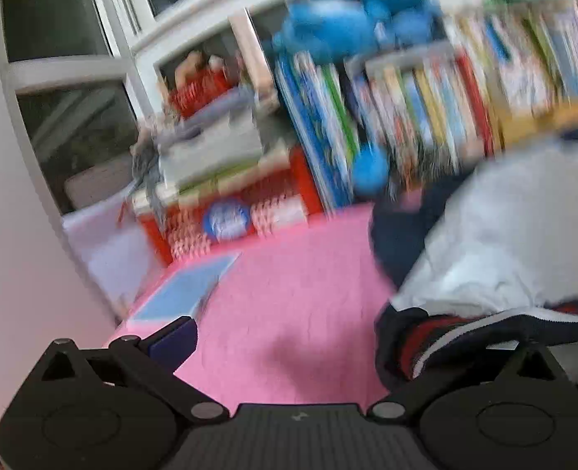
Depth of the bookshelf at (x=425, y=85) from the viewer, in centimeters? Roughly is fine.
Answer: 48
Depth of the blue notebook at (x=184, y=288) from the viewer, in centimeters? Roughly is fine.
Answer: 49
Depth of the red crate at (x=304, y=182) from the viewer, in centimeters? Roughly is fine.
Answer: 53
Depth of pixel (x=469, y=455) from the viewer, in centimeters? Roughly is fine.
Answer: 4
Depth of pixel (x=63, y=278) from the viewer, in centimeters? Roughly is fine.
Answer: 40
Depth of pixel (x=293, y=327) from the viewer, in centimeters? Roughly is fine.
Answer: 29
